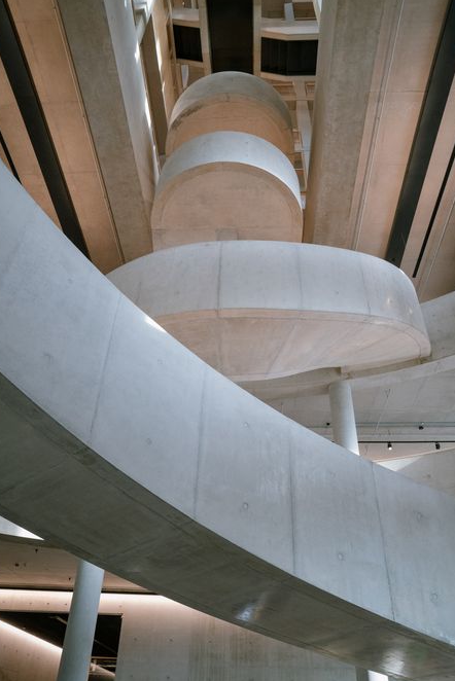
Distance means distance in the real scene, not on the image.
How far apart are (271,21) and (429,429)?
13575 millimetres

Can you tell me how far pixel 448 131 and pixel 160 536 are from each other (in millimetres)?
10346

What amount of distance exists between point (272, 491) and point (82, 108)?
9.37 meters

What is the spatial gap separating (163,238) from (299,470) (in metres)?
7.95

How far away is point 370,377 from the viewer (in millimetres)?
11625

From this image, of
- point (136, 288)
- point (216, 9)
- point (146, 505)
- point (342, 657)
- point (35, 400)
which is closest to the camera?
point (35, 400)

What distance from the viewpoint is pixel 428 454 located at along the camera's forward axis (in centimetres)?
1317

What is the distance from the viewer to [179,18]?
60.8 feet

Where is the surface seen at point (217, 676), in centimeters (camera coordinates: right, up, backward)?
(-29, -994, -1660)

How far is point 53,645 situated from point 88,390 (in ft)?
82.3

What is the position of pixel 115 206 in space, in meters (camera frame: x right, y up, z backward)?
(-2.54, 3.06, -12.84)

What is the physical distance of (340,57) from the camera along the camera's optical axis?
9.89 metres

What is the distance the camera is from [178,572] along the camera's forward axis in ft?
16.7

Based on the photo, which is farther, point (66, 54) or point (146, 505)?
point (66, 54)

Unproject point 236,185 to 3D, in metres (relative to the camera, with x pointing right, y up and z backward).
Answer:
(0.18, 3.12, -11.35)

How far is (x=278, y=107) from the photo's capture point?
45.1 feet

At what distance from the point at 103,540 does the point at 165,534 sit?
57 centimetres

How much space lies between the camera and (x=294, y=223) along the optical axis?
12.3 m

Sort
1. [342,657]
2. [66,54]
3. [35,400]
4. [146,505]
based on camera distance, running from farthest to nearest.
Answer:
1. [66,54]
2. [342,657]
3. [146,505]
4. [35,400]

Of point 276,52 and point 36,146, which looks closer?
point 36,146

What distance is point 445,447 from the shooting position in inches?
667

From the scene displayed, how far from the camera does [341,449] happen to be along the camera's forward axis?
6.18 m

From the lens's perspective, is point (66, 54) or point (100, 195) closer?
point (66, 54)
